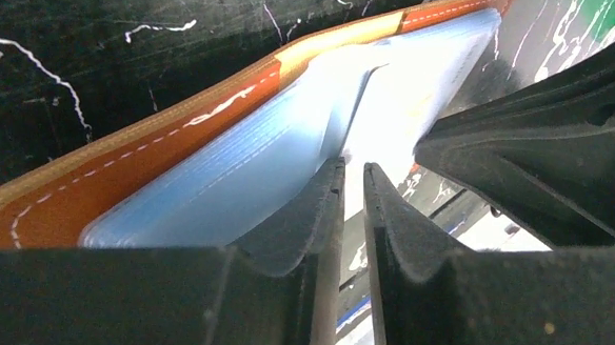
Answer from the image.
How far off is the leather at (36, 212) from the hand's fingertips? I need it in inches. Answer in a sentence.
I estimate 3.5 inches.
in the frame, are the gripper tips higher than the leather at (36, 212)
Yes.
